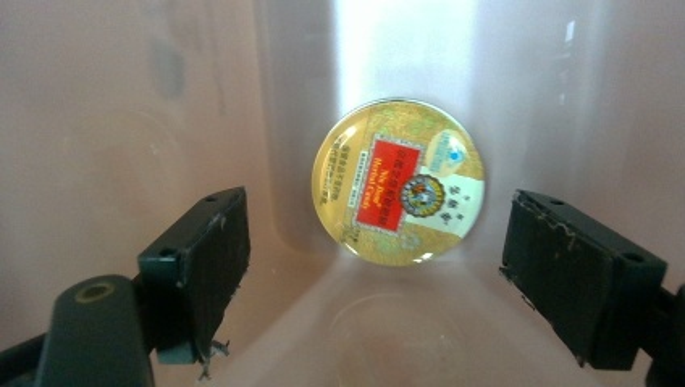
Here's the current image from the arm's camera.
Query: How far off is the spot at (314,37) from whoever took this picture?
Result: Around 6.1 inches.
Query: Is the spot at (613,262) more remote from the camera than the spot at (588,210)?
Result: No.
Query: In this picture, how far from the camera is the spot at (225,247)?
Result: Around 3.3 inches.
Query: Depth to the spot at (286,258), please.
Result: Around 7.4 inches.
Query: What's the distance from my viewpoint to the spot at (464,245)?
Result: Around 6.7 inches.
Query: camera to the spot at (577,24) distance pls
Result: Around 5.3 inches.
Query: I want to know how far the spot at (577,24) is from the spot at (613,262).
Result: Around 4.5 inches.
